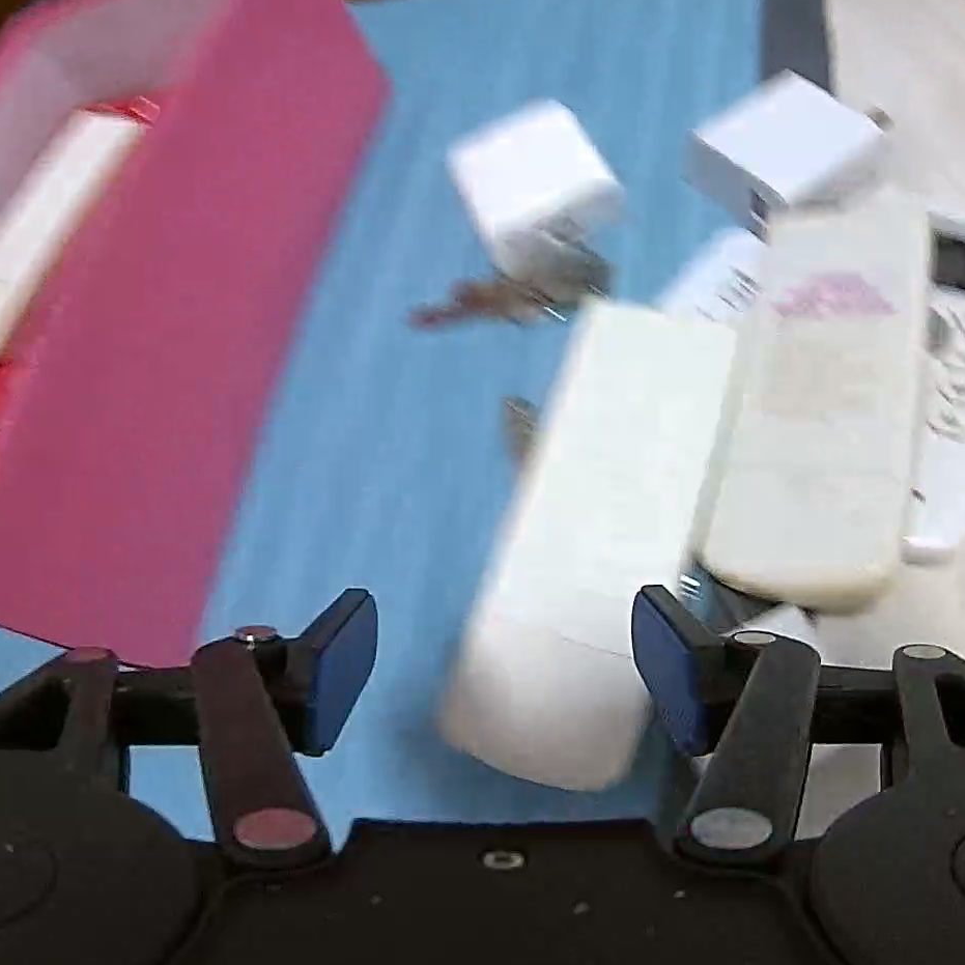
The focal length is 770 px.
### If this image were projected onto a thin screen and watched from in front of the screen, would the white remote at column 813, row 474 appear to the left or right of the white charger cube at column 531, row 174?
Right

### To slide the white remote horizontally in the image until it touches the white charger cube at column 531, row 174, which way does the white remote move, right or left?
Left

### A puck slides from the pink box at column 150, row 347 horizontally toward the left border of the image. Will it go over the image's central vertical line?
No

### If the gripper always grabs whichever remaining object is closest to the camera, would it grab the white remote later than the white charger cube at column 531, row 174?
No

